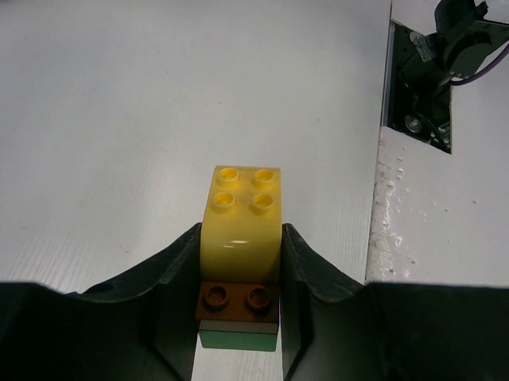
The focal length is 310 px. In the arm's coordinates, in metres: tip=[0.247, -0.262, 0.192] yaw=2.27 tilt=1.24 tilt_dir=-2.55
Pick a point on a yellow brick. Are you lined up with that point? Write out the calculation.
Yellow brick: at (241, 229)
Going straight down, the gripper lands at: (239, 230)
Gap right in the picture ≈ -0.007 m
Gap up in the picture ≈ -0.006 m
Picture right, in the arm's axes = (cos(yaw), sin(yaw)) = (cos(2.27), sin(2.27)) = (-0.644, 0.765)
Picture up, in the arm's axes = (-sin(yaw), cos(yaw)) = (-0.765, -0.644)
Move = gap right × picture right + gap up × picture up = -0.007 × (-0.644, 0.765) + (-0.006) × (-0.765, -0.644) = (0.009, -0.001) m
Goal = tip + move = (0.247, -0.262) + (0.009, -0.001) = (0.256, -0.263) m
Distance to move = √(0.009² + (-0.001)²) = 0.009 m
Lined up (within 0.02 m)? 0.009 < 0.02, so yes
